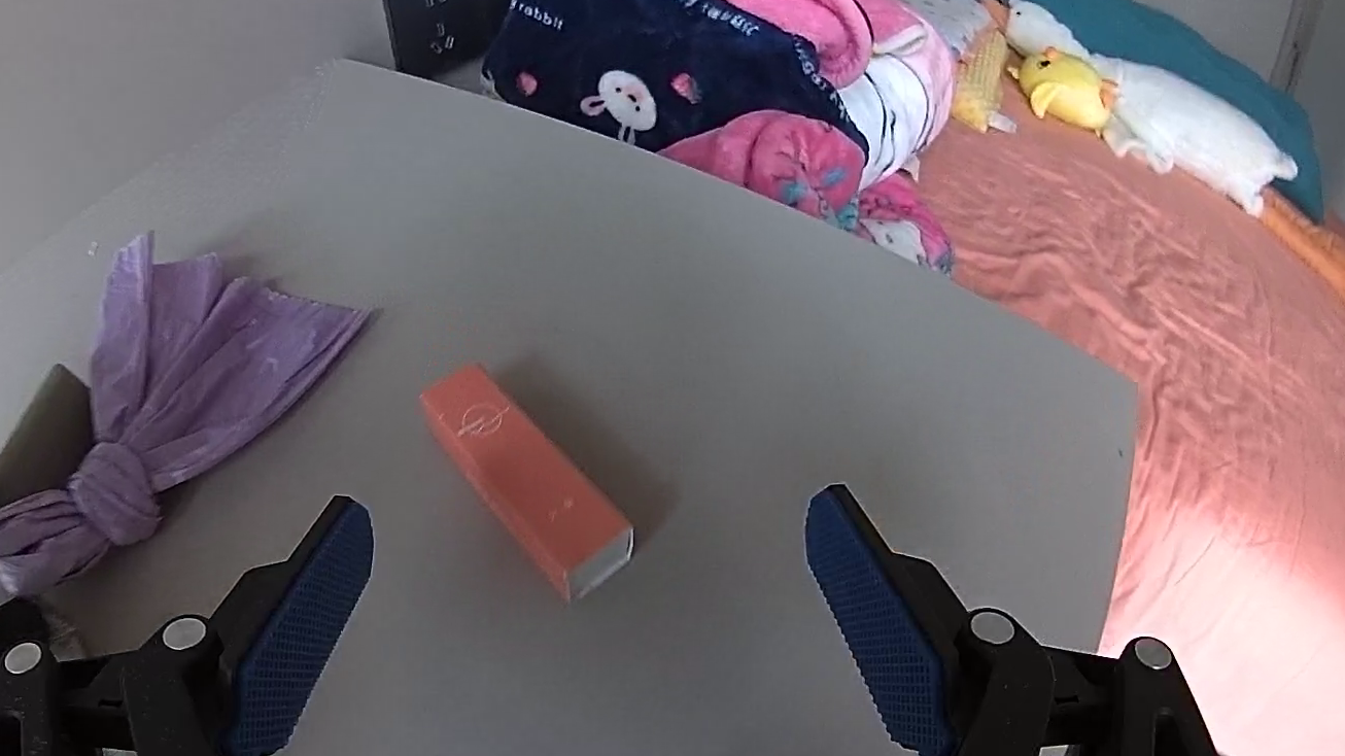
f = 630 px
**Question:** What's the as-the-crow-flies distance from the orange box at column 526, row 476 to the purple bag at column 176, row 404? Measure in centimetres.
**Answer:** 12 cm

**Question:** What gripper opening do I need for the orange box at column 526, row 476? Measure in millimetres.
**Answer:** 23 mm

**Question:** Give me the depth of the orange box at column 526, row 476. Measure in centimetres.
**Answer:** 14 cm

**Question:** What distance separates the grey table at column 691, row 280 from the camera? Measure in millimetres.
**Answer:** 214 mm

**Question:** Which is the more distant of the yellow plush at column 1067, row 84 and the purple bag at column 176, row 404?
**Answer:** the yellow plush

